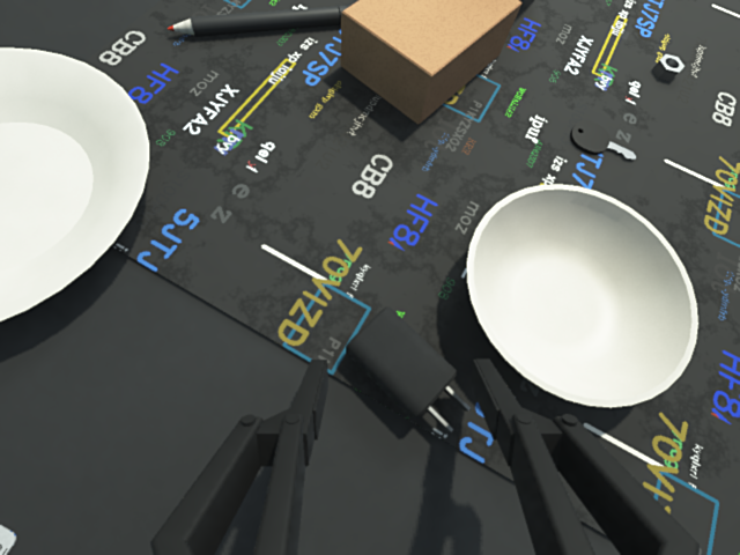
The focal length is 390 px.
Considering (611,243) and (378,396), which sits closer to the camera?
(378,396)

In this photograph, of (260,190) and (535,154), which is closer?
(260,190)

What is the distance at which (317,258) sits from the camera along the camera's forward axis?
216 millimetres

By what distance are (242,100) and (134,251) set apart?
118 mm

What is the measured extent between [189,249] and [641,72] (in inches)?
13.44

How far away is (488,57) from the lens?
0.891 feet

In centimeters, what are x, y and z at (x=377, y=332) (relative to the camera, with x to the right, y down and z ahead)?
(0.4, 2.6, 18.3)

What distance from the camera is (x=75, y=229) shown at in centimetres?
20.5

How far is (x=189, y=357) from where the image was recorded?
193mm

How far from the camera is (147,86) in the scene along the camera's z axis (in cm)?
25.0

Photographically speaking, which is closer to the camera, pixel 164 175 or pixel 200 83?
pixel 164 175

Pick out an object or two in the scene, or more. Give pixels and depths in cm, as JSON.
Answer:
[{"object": "box", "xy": [422, 46], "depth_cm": 22.9}, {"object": "nut", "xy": [667, 67], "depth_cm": 28.5}, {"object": "key", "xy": [596, 140], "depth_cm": 26.1}, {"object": "charger", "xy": [404, 365], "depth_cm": 17.9}, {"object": "bowl", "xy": [582, 295], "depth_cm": 21.7}]

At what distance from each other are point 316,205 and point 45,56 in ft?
0.577

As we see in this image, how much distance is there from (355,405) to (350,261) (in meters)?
0.076

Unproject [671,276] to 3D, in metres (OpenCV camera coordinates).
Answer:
(0.154, 0.000, 0.200)

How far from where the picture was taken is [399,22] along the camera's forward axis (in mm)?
235

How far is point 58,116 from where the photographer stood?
0.746 ft

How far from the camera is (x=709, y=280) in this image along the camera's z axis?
9.12 inches
